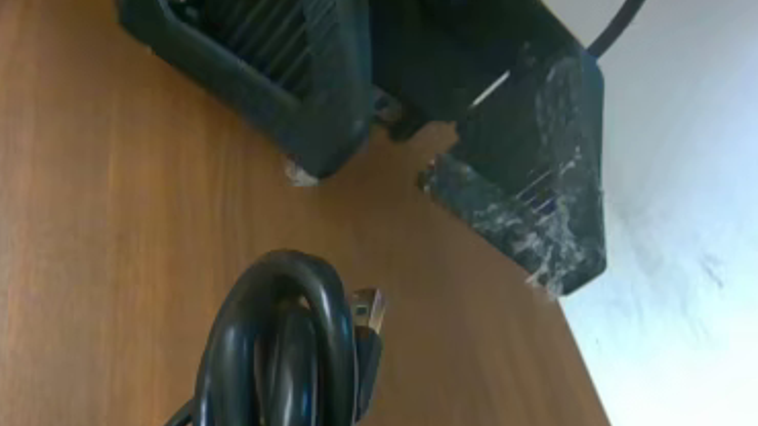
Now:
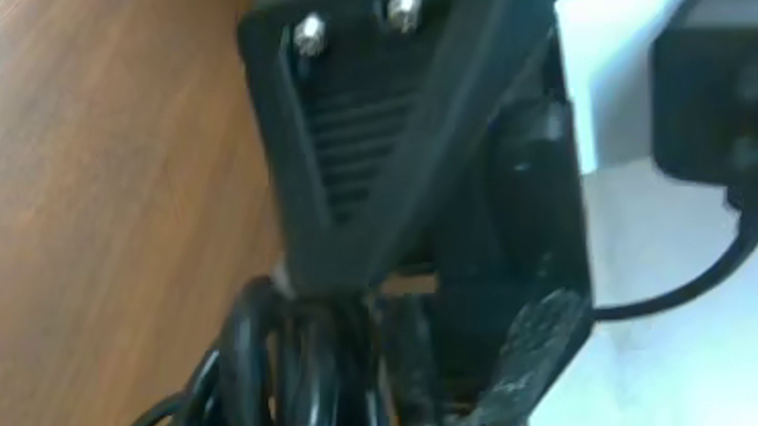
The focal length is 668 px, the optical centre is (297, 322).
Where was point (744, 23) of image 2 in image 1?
out of view
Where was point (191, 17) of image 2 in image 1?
[92, 93]
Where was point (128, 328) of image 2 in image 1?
[141, 400]
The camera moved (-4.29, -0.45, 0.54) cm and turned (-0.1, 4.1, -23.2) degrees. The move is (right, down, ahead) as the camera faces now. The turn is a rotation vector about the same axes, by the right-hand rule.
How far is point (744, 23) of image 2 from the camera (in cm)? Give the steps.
Match in image 1: out of view, so can't triangulate
Estimated depth: about 14.1 cm
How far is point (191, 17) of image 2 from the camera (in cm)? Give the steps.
Match in image 1: (92, 93)
Lens distortion: small
With the camera's turn undone = (92, 93) rotated by (0.1, -4.1, 23.2) degrees = (150, 14)
Shift in x = 150 - 191 = -41 px
Pixels from centre = 150 - 297 = -147 px
Depth = (focal length * move right - pixels from centre * move ahead) / shift = (668 * (-4.29) - (-147) * 0.54) / (-41) = (-2865.72 - (-79.38)) / (-41) = -2786.34 / (-41) = 68.0 cm
